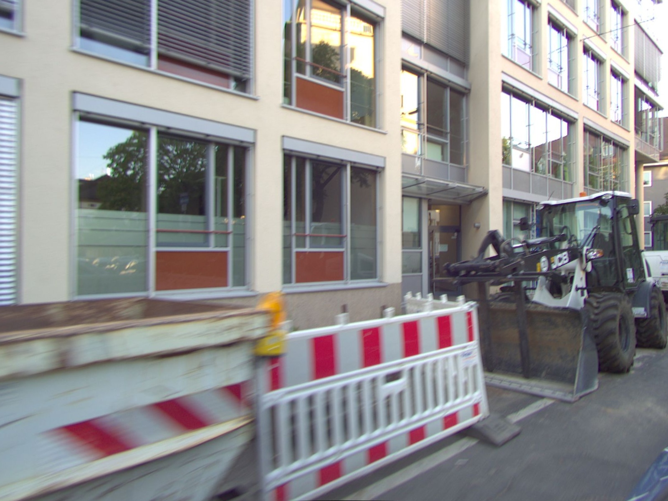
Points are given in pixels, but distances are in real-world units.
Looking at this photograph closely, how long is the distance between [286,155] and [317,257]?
6.38ft

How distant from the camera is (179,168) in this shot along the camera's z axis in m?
10.5

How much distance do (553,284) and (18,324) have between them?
7.36 meters

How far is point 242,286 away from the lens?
7097mm

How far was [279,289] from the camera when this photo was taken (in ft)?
24.0

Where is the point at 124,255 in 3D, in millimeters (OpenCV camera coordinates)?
(-2980, 68, 5990)

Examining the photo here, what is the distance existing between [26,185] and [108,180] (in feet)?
22.2

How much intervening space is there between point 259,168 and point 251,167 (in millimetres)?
131

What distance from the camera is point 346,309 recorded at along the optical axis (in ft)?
27.0

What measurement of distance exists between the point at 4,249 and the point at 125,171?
19.8ft

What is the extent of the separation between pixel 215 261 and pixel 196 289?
528 millimetres

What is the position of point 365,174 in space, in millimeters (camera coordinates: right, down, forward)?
(744, -1721, 9688)

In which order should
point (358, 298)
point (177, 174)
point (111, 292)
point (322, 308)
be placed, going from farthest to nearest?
point (177, 174) > point (358, 298) > point (322, 308) > point (111, 292)

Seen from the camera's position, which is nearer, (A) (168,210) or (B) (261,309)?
(B) (261,309)

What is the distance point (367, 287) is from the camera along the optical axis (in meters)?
8.52

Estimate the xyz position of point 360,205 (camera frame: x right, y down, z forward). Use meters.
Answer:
(0.62, -1.03, 9.84)

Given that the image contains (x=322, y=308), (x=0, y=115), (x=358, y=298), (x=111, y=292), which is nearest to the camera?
(x=0, y=115)

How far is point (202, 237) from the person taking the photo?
21.8ft

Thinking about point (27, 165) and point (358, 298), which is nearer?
point (27, 165)

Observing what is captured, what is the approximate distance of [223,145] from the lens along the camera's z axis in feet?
22.7

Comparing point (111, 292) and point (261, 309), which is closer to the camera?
point (111, 292)

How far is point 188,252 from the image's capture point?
6524 mm

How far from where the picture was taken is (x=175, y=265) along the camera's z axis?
6.39m
